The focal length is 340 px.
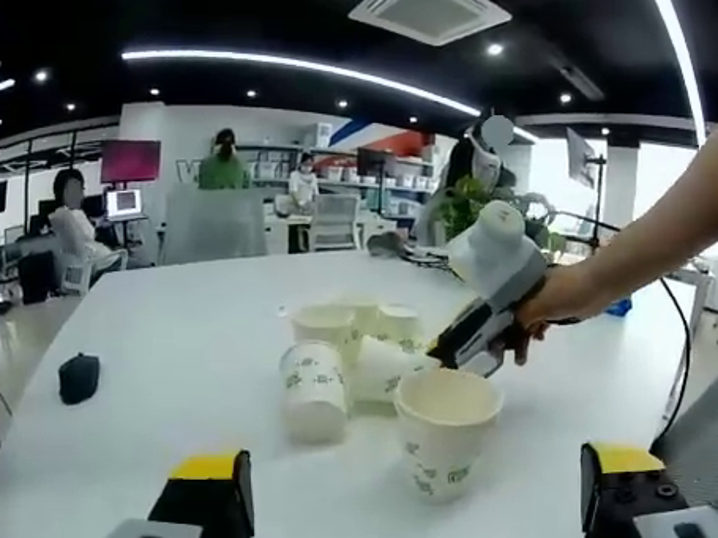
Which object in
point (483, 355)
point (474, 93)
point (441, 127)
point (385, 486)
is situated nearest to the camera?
point (385, 486)

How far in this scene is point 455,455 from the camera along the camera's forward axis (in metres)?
0.191

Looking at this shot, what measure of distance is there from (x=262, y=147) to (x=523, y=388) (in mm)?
5456

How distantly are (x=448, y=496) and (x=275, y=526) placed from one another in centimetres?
13.5

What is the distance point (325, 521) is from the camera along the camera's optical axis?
19.0 cm

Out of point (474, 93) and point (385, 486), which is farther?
point (474, 93)

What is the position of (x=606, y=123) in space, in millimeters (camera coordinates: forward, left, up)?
(4028, -3941, 2561)

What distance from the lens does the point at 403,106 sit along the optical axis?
18.565ft

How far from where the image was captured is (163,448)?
243 millimetres

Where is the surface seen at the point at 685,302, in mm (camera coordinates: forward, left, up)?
(793, -1205, -97)

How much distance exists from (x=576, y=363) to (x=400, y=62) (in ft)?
15.039

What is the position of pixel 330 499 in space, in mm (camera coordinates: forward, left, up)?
(211, 29, -174)

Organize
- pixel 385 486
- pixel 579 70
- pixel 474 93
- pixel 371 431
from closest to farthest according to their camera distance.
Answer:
pixel 385 486, pixel 371 431, pixel 579 70, pixel 474 93

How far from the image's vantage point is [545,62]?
309.9 centimetres

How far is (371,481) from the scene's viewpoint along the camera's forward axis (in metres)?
0.231

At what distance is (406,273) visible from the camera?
3.288ft

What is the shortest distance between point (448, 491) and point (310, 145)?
5759 mm

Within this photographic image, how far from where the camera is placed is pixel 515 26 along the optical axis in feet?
8.292

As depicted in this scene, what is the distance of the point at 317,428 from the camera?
0.894 ft

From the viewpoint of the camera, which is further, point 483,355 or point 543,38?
point 543,38

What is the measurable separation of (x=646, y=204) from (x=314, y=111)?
5825 millimetres

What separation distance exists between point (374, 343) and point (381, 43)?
4.186 m

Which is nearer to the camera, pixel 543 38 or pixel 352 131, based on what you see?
pixel 543 38
